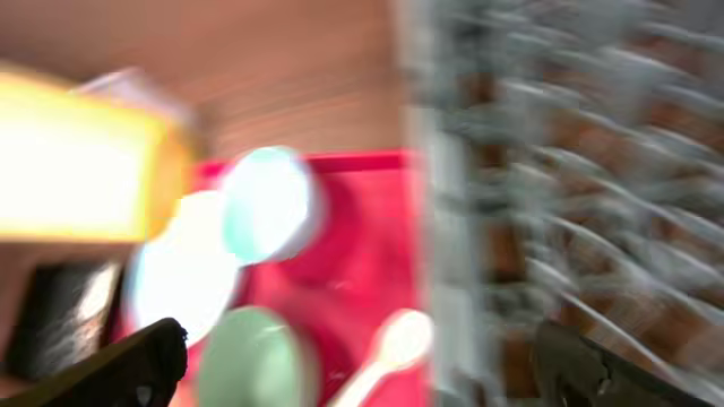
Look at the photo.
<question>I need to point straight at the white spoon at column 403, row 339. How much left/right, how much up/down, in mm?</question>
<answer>Right by 34 mm; down by 143 mm.</answer>
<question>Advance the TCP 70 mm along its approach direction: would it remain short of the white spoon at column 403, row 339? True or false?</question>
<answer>True.</answer>
